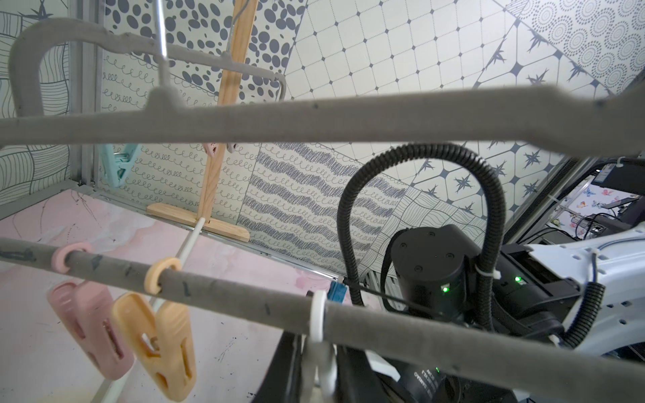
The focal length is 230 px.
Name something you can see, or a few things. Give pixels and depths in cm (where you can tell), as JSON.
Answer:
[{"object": "grey hanger", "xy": [244, 300]}, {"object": "white peg", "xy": [316, 316], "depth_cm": 7.0}]

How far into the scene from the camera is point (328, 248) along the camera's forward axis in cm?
62.0

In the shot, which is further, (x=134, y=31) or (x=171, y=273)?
(x=134, y=31)

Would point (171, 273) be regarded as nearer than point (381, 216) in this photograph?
Yes

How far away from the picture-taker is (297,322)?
0.074 m

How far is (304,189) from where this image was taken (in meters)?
0.541

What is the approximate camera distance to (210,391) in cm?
28.8

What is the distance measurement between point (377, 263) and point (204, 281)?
0.618 metres

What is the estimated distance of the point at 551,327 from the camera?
0.186 metres

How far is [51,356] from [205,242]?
0.807ft

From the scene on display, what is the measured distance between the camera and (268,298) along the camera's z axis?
79mm

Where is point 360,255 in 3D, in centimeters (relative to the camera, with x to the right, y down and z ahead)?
(11.9, 15.7, 63.5)

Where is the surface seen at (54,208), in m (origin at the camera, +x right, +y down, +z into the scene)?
(-0.459, 0.021, 0.393)

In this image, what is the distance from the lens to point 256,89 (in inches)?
17.54

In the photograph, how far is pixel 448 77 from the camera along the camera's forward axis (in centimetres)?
44.4

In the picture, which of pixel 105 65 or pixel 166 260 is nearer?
pixel 166 260

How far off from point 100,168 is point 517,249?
76.5 centimetres

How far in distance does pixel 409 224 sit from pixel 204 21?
0.603m
